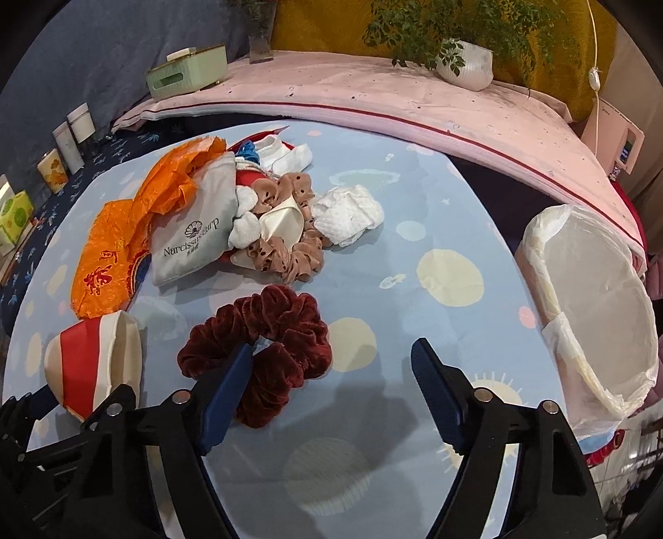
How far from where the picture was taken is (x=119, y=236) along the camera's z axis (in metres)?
0.183

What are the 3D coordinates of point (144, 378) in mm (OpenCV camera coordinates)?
(-130, 69, 132)

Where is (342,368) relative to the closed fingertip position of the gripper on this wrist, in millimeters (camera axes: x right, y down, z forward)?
(4, 15, 12)

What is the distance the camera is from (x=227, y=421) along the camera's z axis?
77mm

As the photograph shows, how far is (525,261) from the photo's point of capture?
181 mm

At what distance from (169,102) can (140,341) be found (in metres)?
0.588

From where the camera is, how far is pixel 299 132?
12.28 inches

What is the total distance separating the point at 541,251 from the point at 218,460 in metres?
0.281

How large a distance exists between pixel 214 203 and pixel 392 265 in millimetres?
128

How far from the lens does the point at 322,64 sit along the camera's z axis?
52.6 cm

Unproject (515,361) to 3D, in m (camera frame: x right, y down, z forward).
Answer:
(0.123, 0.056, 0.135)

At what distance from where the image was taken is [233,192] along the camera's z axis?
0.139 m

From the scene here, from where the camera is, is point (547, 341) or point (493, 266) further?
point (493, 266)

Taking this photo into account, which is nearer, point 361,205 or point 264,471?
point 264,471

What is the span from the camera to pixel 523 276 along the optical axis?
0.582 feet

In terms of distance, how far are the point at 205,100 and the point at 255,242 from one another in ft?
1.492

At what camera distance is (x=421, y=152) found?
0.281 m

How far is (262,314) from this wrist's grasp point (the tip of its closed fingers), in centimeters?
4.4

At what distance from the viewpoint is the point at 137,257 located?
0.176 meters

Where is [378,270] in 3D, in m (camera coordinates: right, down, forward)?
(0.032, -0.006, 0.179)

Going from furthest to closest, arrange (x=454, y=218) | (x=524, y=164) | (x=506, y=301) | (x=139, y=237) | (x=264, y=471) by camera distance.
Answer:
1. (x=524, y=164)
2. (x=454, y=218)
3. (x=506, y=301)
4. (x=139, y=237)
5. (x=264, y=471)

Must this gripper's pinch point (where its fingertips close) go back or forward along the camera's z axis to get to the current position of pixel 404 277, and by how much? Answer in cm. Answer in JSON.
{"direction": "forward", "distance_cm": 4.6}

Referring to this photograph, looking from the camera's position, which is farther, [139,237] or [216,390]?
[139,237]

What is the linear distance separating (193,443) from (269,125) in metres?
0.400

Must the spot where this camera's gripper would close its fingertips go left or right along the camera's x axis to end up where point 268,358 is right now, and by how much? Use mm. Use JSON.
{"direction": "left", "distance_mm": 33}

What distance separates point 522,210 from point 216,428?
473mm

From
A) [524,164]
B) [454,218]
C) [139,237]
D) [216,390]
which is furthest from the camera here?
[524,164]
